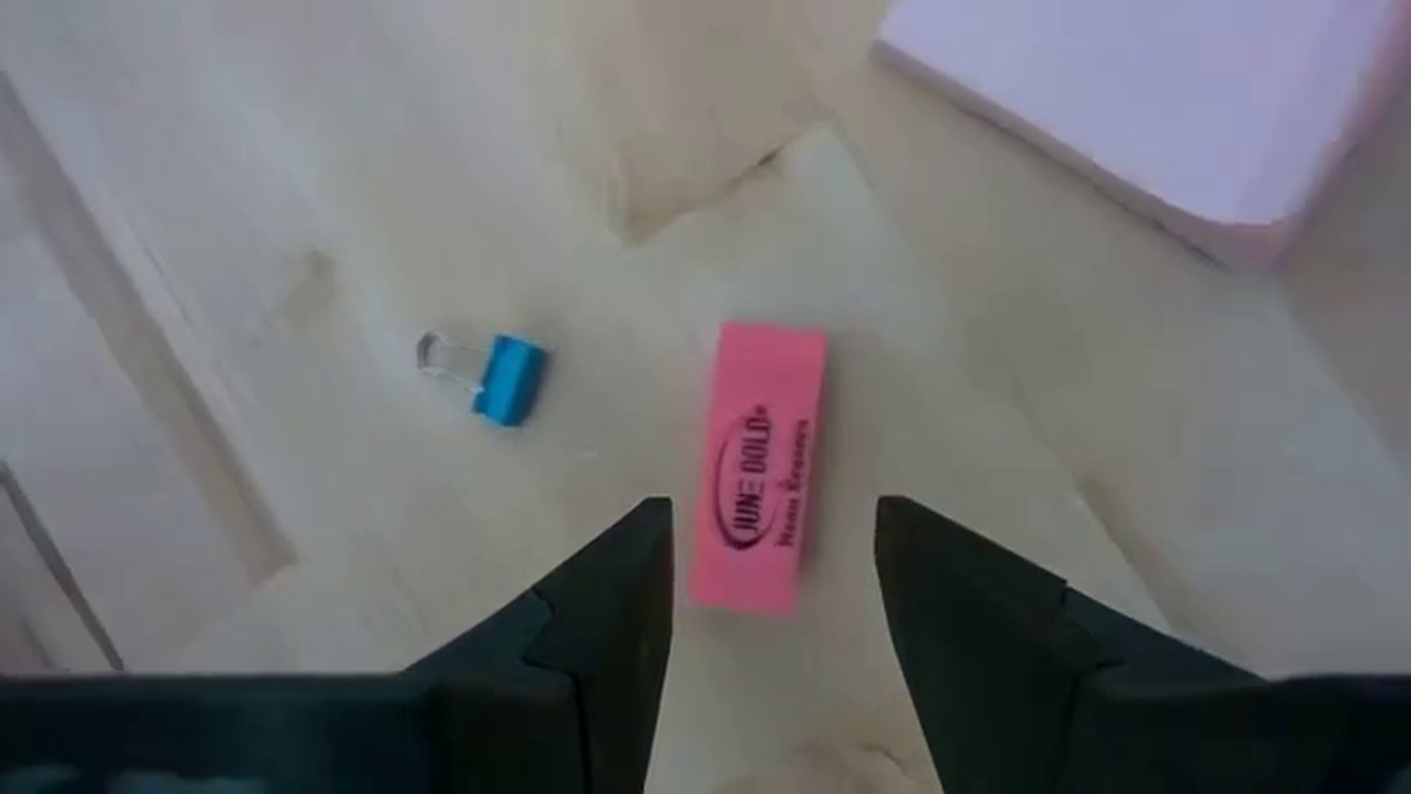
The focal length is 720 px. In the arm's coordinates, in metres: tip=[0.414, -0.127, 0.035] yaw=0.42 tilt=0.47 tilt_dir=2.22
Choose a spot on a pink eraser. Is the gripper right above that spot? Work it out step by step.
Pink eraser: at (759, 462)
Spot straight below the gripper: (781, 520)
Offset right in the image ≈ -0.004 m
Offset up in the image ≈ 0.011 m
Image right, in the arm's axes = (cos(yaw), sin(yaw)) = (cos(0.42), sin(0.42)) = (0.913, 0.408)
Image up, in the arm's axes = (-sin(yaw), cos(yaw)) = (-0.408, 0.913)
Move = offset right × image right + offset up × image up = -0.004 × (0.913, 0.408) + 0.011 × (-0.408, 0.913) = (-0.008, 0.008) m
Target = tip + move = (0.414, -0.127) + (-0.008, 0.008) = (0.406, -0.119) m
Length of the move = √((-0.008)² + 0.008²) = 0.011 m
Lined up (within 0.02 m)? 0.011 < 0.02, so yes
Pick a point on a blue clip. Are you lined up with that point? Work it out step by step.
Blue clip: at (497, 380)
Spot straight below the gripper: (781, 520)
Offset right in the image ≈ -0.053 m
Offset up in the image ≈ 0.027 m
Image right, in the arm's axes = (cos(yaw), sin(yaw)) = (cos(0.42), sin(0.42)) = (0.913, 0.408)
Image up, in the arm's axes = (-sin(yaw), cos(yaw)) = (-0.408, 0.913)
Move = offset right × image right + offset up × image up = -0.053 × (0.913, 0.408) + 0.027 × (-0.408, 0.913) = (-0.059, 0.003) m
Target = tip + move = (0.414, -0.127) + (-0.059, 0.003) = (0.355, -0.124) m
Length of the move = √((-0.059)² + 0.003²) = 0.059 m
Lined up (within 0.02 m)? 0.059 ≥ 0.02, so no
